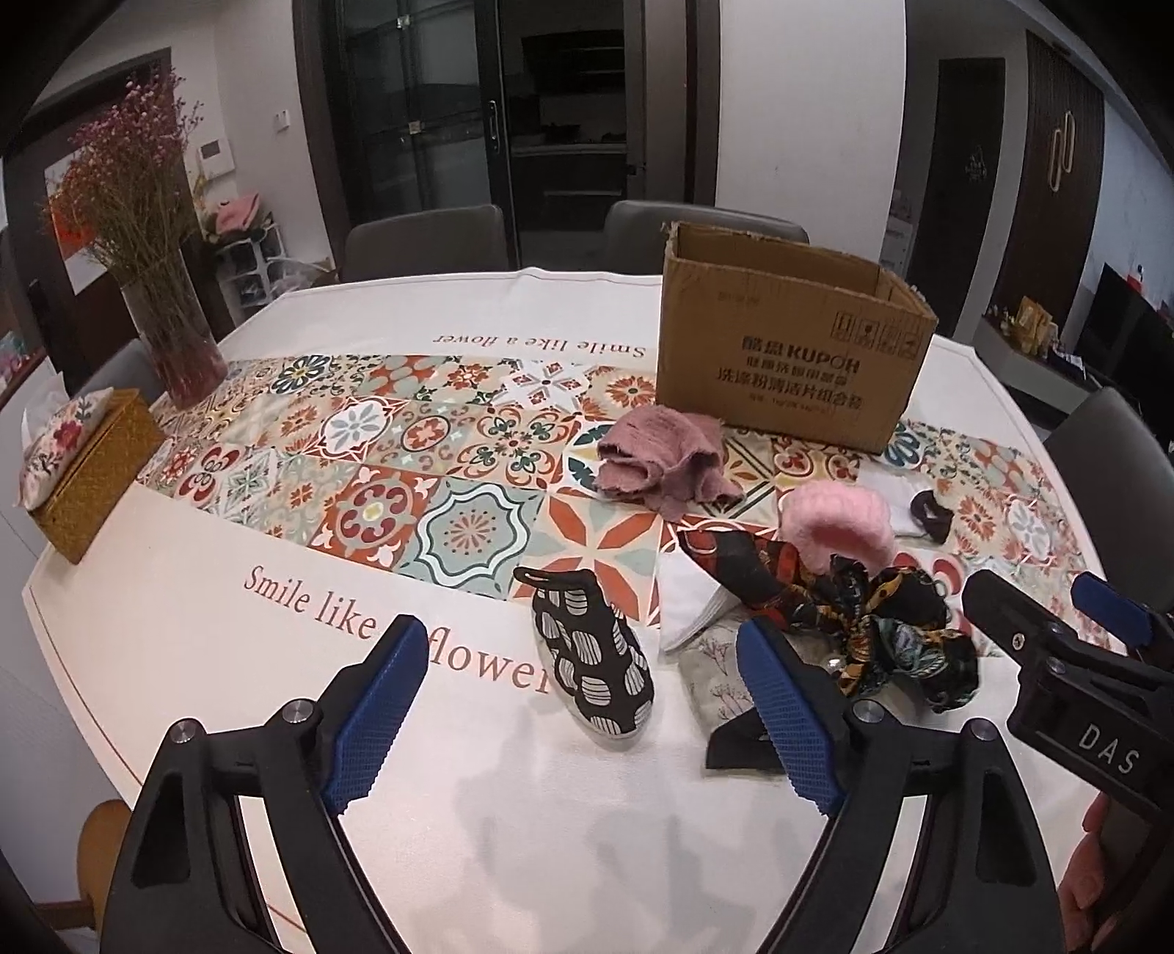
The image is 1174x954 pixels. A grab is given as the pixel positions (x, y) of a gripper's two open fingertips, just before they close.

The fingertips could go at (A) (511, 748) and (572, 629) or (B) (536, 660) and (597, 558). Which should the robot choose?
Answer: B

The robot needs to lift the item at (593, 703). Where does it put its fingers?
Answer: [[511, 653], [633, 578]]

